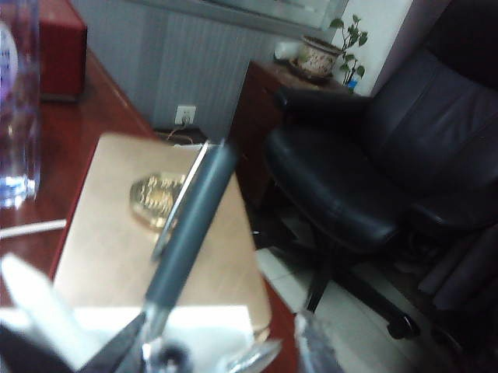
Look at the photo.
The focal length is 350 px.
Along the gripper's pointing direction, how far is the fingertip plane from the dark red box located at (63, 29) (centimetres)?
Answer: 36.2 cm.
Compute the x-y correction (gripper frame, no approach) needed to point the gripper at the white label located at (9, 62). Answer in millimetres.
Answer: Left by 152 mm and up by 39 mm.
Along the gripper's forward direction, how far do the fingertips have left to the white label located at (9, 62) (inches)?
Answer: 6.8 in.
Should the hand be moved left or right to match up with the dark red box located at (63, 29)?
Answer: Left.
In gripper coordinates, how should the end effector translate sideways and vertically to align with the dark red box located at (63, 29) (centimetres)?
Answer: Left by 20.7 cm and up by 4.3 cm.
